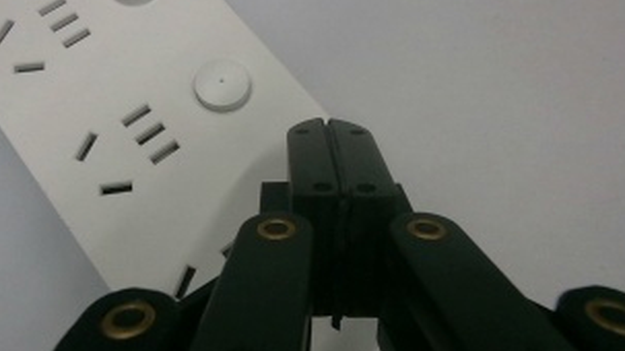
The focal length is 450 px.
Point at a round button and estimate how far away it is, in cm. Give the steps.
Pixel: (221, 85)
Endpoints: (194, 86), (250, 86)
Size in pixels = 250 − 194 = 56 px
Actual size ≈ 1.4 cm
Distance = focal length × actual size / size in pixels = 450 × 1.4 / 56 = 11.2 cm
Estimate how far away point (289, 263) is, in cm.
6.7
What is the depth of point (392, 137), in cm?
14.7
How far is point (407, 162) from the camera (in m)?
0.144
